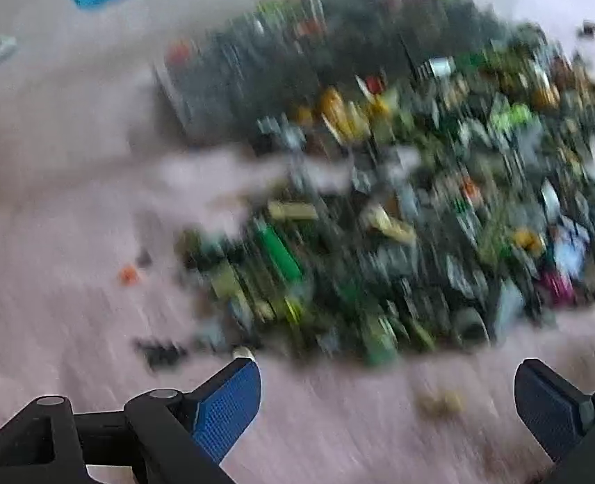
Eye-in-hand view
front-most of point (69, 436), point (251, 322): point (69, 436)
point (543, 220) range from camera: 232 millimetres
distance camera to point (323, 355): 208 millimetres
